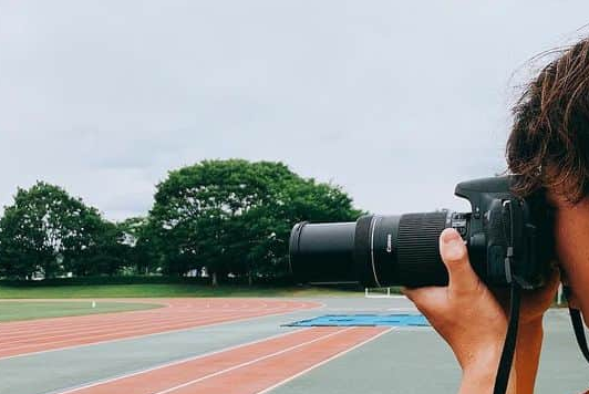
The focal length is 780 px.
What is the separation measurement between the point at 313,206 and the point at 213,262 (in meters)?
9.30

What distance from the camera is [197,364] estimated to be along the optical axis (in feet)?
41.1

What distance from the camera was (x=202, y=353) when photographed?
14.4m

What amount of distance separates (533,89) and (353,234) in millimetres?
497

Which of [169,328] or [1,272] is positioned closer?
[169,328]

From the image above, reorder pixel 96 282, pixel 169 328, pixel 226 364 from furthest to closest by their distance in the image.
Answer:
pixel 96 282, pixel 169 328, pixel 226 364

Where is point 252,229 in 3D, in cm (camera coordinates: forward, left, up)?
(6077, 320, -260)

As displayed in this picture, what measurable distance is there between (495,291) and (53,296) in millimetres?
61473

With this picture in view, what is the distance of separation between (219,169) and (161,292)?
44.7ft

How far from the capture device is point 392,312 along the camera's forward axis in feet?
95.7

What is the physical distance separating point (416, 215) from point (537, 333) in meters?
0.27

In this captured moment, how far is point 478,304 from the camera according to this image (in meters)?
1.03

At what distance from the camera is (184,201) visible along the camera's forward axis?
6744 cm

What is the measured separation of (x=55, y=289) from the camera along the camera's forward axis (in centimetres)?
6712

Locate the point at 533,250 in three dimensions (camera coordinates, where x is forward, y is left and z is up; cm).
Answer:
(97, -30, -7)

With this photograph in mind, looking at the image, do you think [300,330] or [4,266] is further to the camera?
[4,266]

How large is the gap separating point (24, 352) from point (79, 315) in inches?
574

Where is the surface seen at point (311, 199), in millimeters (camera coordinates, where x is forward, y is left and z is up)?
(65657, -1454, -304)

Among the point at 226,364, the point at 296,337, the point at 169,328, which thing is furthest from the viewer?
the point at 169,328

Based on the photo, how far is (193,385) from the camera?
10083mm

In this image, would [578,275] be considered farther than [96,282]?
No

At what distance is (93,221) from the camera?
7566cm

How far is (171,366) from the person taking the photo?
12238mm
